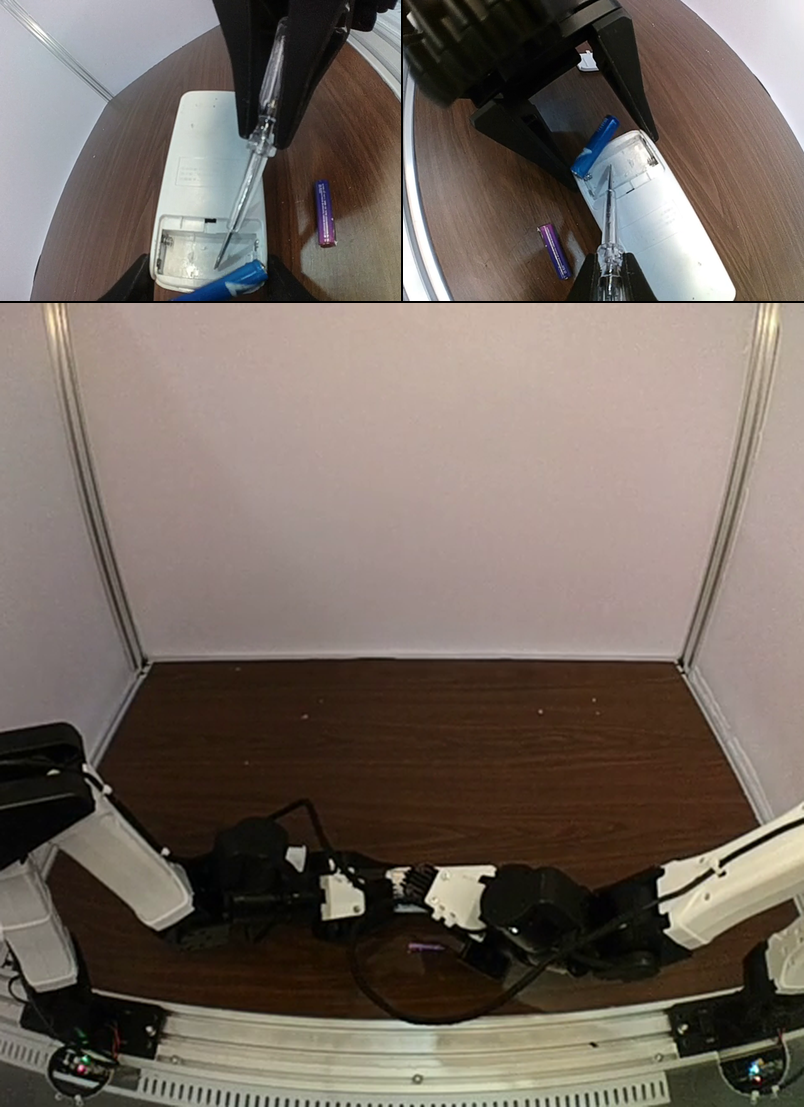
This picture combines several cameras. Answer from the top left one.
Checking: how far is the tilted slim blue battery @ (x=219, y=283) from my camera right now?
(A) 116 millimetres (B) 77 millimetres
B
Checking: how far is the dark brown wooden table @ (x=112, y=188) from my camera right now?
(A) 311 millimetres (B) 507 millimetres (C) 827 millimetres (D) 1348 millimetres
A
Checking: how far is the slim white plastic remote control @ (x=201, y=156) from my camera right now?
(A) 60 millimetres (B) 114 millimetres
B
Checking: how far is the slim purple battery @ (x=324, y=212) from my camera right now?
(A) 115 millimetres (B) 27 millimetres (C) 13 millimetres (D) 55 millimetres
A
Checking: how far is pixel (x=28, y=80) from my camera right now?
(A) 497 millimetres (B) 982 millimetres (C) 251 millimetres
A
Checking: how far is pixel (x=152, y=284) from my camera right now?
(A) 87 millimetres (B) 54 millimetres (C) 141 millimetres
A
